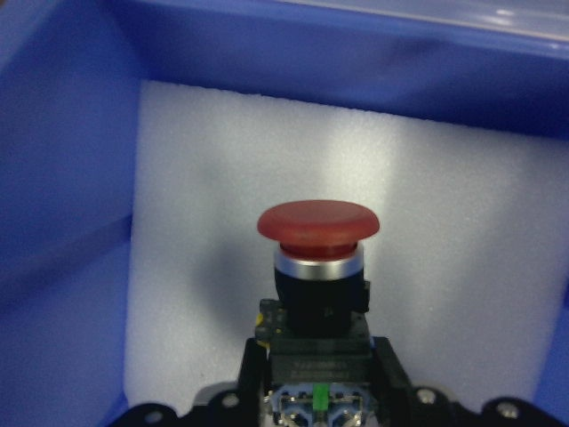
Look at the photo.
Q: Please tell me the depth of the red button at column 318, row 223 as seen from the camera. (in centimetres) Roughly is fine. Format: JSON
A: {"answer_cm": 13}
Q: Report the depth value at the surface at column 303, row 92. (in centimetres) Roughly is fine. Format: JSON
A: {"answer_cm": 15}
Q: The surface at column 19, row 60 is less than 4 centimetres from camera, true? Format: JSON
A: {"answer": false}
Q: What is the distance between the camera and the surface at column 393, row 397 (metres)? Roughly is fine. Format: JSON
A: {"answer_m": 0.12}
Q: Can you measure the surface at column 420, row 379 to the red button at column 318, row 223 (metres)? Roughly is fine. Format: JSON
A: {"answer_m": 0.09}
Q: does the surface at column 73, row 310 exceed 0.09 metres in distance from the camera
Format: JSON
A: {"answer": true}
